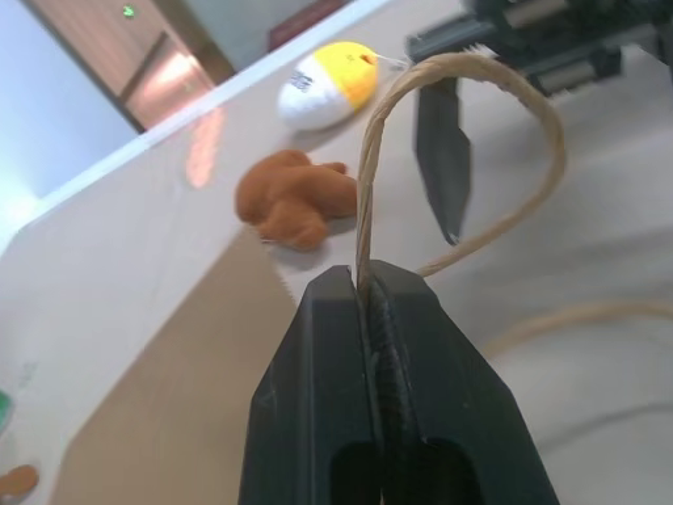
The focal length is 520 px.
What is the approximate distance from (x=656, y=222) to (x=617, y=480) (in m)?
0.115

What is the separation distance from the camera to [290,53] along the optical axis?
708 millimetres

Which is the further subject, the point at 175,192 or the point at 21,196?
the point at 21,196

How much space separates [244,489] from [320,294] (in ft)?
0.103

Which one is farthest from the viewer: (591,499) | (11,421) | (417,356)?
(11,421)

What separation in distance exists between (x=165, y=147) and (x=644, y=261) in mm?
619

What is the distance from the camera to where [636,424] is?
0.174 m

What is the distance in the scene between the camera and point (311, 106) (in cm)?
43.6

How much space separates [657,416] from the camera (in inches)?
6.78

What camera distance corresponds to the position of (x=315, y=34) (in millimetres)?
706

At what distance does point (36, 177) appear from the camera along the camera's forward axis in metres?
0.857

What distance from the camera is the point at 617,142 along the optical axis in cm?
26.8

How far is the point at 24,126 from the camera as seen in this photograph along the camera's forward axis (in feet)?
2.890

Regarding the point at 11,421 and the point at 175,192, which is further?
the point at 175,192

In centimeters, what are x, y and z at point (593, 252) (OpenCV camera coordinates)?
(11.3, 0.0, 23.1)

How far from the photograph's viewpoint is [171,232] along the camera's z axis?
48.4 centimetres

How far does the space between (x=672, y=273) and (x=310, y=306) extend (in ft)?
0.616

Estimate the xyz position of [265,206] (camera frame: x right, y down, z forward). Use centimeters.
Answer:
(-5.0, -3.2, 36.2)

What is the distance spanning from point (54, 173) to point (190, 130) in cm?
37.8

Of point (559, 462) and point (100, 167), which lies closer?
point (559, 462)

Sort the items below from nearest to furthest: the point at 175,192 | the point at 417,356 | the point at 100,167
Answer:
the point at 417,356 < the point at 175,192 < the point at 100,167

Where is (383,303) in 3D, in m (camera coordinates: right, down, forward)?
(0.007, 0.007, 0.076)

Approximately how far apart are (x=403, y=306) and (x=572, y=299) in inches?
6.75
